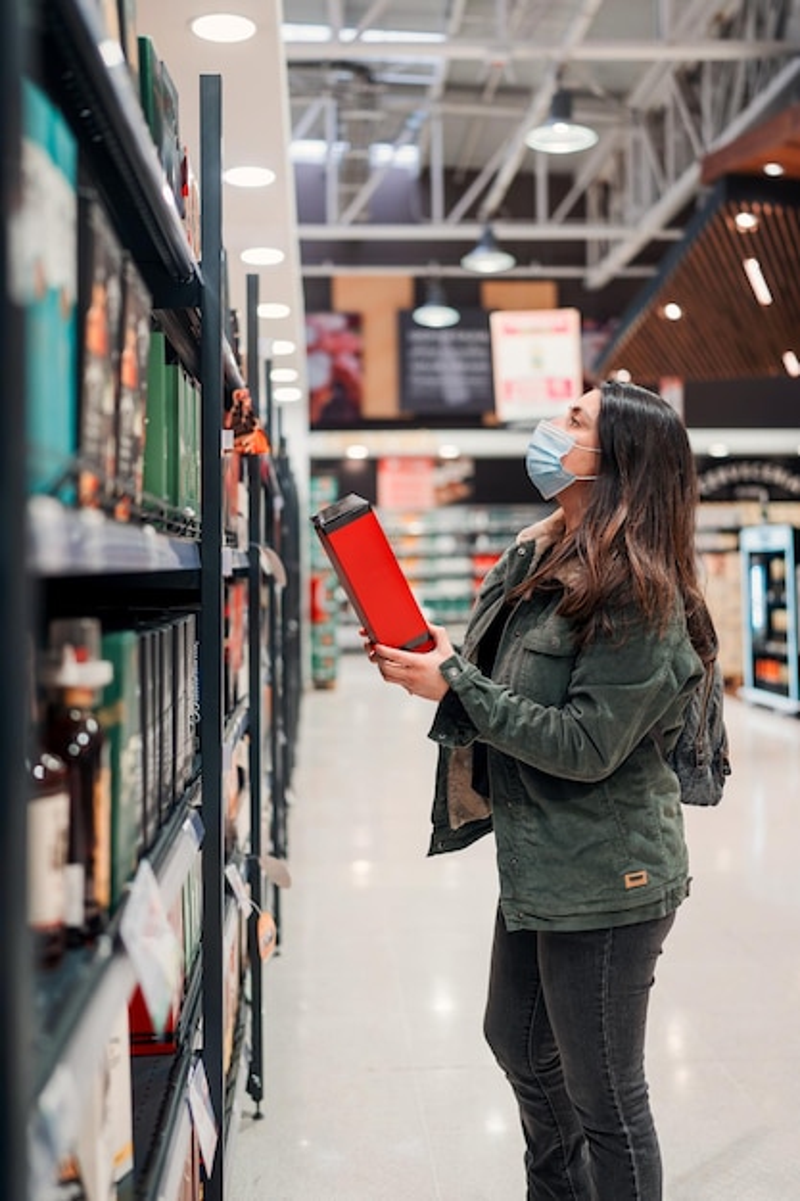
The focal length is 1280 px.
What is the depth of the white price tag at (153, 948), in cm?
122.5
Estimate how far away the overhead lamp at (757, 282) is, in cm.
978.9
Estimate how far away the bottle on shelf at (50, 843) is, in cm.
108.1
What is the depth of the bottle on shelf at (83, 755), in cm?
119.4
